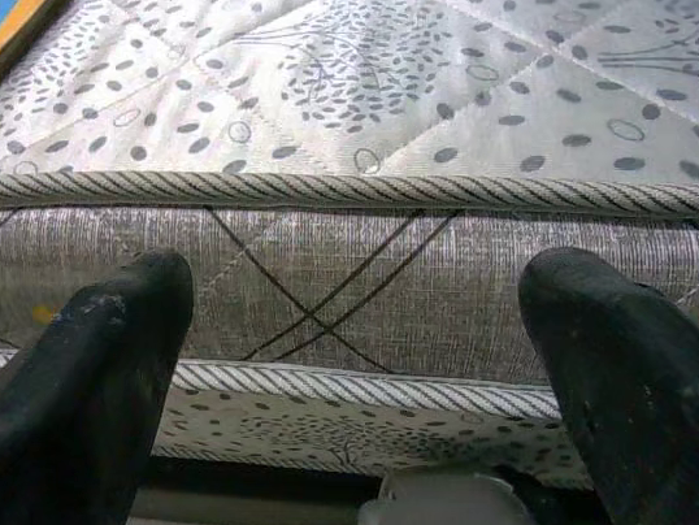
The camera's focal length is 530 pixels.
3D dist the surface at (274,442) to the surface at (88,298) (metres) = 0.21
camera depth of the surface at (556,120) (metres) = 0.17
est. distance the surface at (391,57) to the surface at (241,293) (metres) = 0.11
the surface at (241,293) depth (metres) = 0.17
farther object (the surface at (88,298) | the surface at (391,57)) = surface at (391,57)
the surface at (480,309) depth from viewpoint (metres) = 0.16
